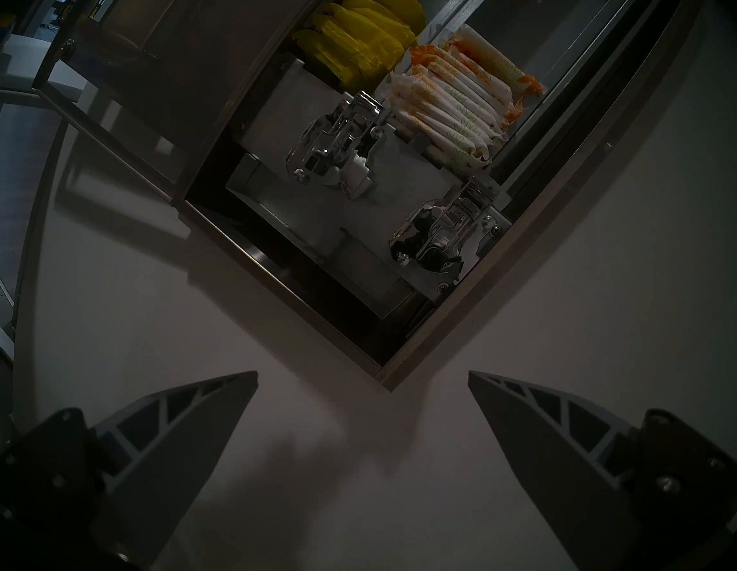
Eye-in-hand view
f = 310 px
> Determine whether the spot at [204, 395] is positioned farther from the camera than the spot at [241, 216].
No
> Give me the depth of the spot at [446, 147]. (in centimetres)
26.2
> Check the photo: how much farther is the spot at [399, 441] than the spot at [223, 236] in centimetres?
7.1
> Does the spot at [374, 370] appear deeper in the image than the spot at [262, 479]?
No
